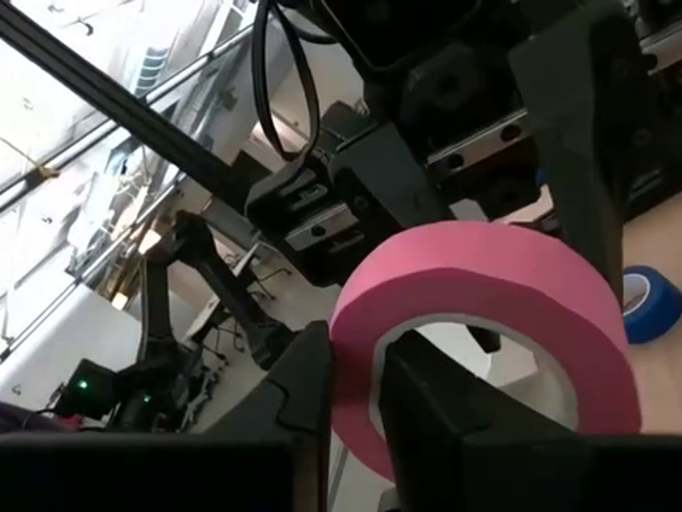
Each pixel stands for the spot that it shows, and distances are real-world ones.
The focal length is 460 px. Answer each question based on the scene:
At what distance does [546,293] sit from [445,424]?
2.9cm

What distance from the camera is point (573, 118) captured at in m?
0.120

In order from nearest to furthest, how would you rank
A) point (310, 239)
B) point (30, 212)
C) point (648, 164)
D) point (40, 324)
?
point (648, 164) < point (310, 239) < point (30, 212) < point (40, 324)

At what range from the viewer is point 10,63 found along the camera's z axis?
2.851m

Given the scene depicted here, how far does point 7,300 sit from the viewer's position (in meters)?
3.796

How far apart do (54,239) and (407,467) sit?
4.841 meters

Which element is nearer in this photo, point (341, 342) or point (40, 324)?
point (341, 342)

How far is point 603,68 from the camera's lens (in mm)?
129

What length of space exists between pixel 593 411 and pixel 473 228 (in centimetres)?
4.1

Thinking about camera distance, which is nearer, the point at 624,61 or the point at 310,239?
the point at 624,61

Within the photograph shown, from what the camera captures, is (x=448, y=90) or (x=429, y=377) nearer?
(x=429, y=377)

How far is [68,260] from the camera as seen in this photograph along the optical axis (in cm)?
424.5

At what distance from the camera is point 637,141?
141 millimetres

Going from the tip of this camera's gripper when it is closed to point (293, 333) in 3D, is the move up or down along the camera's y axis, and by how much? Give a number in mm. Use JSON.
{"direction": "down", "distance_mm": 117}

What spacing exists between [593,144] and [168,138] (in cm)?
52.2

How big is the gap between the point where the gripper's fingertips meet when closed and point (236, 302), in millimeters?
736

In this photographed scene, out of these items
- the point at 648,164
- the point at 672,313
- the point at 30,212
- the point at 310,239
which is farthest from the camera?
the point at 30,212

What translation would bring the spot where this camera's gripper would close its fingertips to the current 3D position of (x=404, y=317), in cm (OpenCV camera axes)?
(0.9, -0.8, -2.4)

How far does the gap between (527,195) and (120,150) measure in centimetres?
481.8

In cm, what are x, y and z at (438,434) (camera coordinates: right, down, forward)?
(1.4, 2.5, 6.6)

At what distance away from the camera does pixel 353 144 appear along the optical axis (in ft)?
0.505

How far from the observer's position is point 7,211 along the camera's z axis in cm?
333.0

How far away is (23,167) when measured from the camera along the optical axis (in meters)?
3.483

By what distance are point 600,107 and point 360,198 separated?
7.5cm

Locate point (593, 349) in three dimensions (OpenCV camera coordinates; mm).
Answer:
(43, 16, 82)

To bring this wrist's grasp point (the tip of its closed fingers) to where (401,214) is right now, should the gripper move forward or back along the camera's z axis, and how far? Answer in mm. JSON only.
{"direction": "forward", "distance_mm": 35}

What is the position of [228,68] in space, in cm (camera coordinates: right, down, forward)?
(-124.6, -205.0, 497.1)
